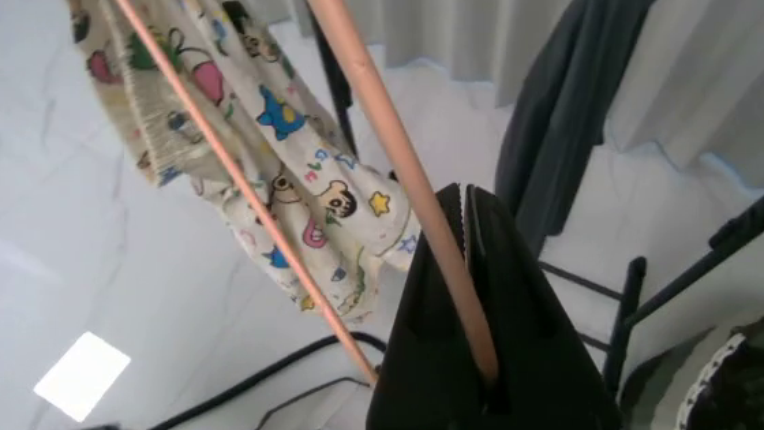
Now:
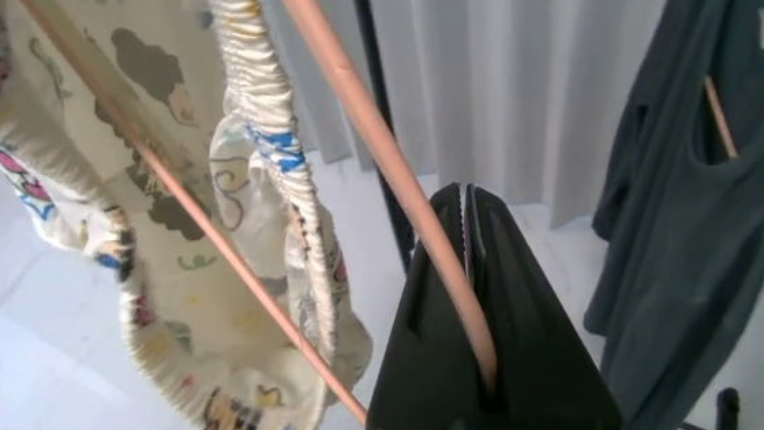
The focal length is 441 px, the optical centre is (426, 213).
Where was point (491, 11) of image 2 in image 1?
out of view
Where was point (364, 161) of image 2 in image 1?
[304, 27]
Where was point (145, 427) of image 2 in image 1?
[77, 292]
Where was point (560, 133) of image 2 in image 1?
[512, 1]
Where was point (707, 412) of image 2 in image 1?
[618, 277]
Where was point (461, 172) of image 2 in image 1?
[409, 46]
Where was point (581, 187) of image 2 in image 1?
[529, 65]
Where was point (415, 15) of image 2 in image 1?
out of view
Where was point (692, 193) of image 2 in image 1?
[625, 26]
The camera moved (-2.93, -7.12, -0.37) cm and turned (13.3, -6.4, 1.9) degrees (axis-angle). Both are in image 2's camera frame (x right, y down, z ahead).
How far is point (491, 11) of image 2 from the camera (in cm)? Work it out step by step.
In image 1: out of view, so can't triangulate
Depth ≈ 114.2 cm
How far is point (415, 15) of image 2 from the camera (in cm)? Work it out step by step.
In image 1: out of view, so can't triangulate
Depth ≈ 123.9 cm
